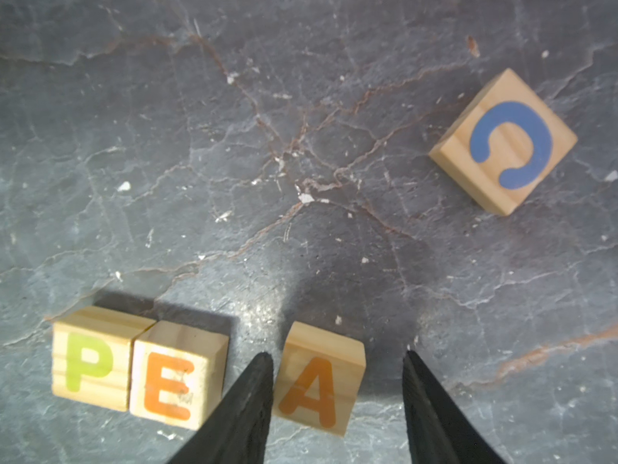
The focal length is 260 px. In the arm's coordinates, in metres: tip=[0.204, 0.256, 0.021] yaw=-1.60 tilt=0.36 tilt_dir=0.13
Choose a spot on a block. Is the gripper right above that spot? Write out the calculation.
Block: at (321, 381)
Where the gripper would land: (340, 373)
Gap right in the picture ≈ -0.006 m
Gap up in the picture ≈ 0.001 m
Picture right, in the arm's axes = (cos(yaw), sin(yaw)) = (cos(-1.60), sin(-1.60)) = (-0.029, -1.000)
Picture up, in the arm's axes = (-sin(yaw), cos(yaw)) = (1.000, -0.029)
Move = gap right * picture right + gap up * picture up = -0.006 * (-0.029, -1.000) + 0.001 * (1.000, -0.029) = (0.001, 0.006) m
Goal = tip + move = (0.204, 0.256) + (0.001, 0.006) = (0.205, 0.262) m
Length of the move = sqrt(0.001^2 + 0.006^2) = 0.006 m
Lined up (within 0.02 m)? 0.006 < 0.02, so yes
